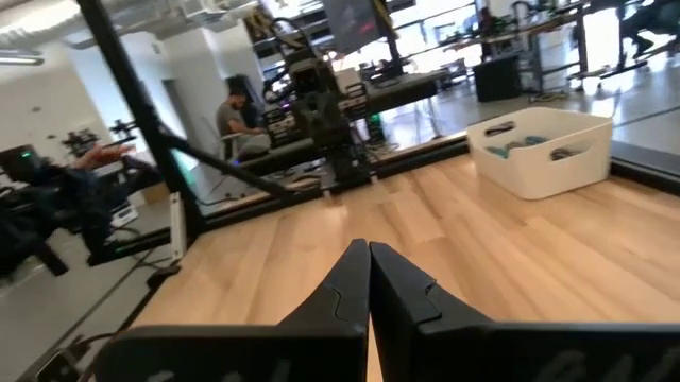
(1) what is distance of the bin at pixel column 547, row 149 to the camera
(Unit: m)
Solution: 0.447 metres.
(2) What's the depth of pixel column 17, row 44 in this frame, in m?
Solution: 3.659 metres.
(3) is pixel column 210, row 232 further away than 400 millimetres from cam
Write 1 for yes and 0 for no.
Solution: 1
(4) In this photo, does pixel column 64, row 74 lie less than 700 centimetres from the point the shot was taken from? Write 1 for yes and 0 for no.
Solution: 1
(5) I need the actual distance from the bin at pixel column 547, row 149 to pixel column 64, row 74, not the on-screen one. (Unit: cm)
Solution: 481.1 centimetres.
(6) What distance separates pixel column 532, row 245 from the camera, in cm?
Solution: 38.9 centimetres.
